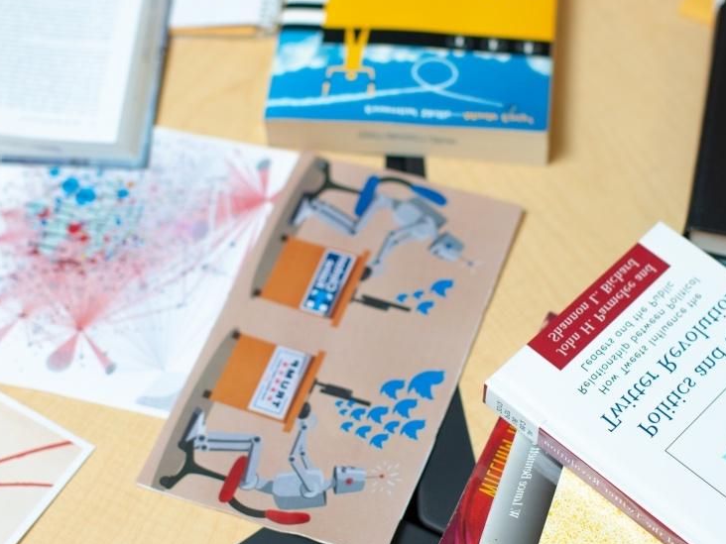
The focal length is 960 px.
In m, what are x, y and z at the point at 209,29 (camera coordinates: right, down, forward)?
(-0.15, -0.24, 0.96)

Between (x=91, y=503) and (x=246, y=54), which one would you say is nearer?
(x=91, y=503)

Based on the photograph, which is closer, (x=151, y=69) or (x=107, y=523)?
(x=107, y=523)

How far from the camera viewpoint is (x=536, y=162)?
2.82 ft

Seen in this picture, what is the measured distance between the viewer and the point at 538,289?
796 mm

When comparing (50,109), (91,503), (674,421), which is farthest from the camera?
(50,109)

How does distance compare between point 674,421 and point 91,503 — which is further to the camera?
point 91,503

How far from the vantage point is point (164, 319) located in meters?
0.80

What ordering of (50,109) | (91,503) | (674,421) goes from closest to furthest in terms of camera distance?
(674,421) < (91,503) < (50,109)

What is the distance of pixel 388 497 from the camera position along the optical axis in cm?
70

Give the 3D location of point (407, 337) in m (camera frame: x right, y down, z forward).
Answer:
(0.04, 0.05, 0.77)

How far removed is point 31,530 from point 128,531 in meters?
0.07

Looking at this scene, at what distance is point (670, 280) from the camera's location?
0.67m

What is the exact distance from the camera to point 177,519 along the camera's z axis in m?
0.72

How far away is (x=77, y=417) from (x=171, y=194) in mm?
214

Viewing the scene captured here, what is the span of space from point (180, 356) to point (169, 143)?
22 cm

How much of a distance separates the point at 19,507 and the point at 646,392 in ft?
1.52

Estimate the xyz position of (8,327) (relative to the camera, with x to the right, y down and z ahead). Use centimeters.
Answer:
(-29, 5, 80)

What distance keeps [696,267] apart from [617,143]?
0.73 ft

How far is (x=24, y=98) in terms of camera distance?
88cm

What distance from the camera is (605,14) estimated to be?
938mm

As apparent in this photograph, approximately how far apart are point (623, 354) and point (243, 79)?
1.56ft

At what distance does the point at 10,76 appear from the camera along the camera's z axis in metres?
0.89
